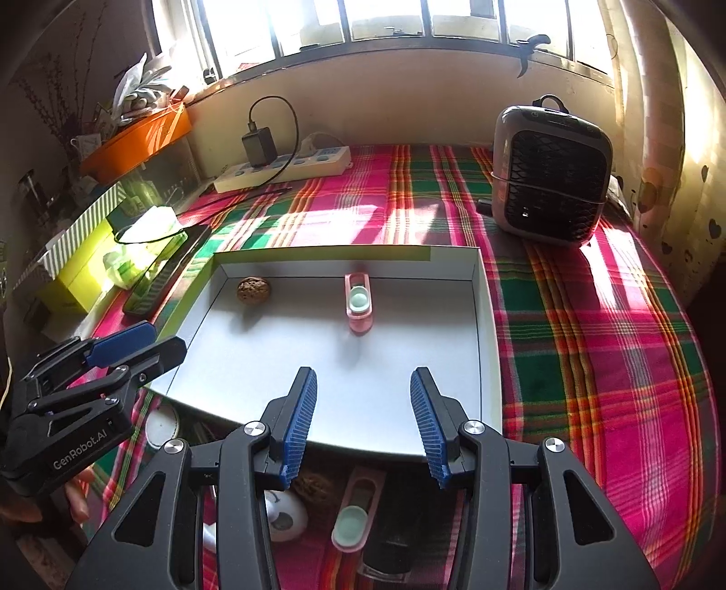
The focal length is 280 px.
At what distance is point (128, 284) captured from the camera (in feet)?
0.95

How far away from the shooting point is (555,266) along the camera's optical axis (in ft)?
0.71

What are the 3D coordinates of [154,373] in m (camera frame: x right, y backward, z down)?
(-0.111, -0.117, 0.037)

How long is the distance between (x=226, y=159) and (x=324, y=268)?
49.5cm

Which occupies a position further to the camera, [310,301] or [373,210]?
[373,210]

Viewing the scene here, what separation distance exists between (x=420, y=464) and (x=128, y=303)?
0.37m

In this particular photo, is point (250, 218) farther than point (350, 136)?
No

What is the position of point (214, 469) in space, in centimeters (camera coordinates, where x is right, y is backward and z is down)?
(-4.1, -6.1, 4.6)

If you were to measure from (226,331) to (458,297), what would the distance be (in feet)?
0.64

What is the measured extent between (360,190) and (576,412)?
34.4cm

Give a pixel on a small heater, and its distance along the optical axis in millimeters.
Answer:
(551,182), 184 millimeters

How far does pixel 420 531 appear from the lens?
11.2cm

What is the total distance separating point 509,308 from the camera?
0.645 ft

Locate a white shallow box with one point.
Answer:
(486,345)

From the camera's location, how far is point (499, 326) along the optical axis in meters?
0.19

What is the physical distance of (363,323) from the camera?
0.20 meters

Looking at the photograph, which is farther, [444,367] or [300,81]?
[300,81]

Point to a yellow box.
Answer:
(77, 268)

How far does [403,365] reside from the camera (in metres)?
0.18

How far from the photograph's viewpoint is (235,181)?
433mm

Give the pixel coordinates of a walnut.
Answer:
[253, 288]
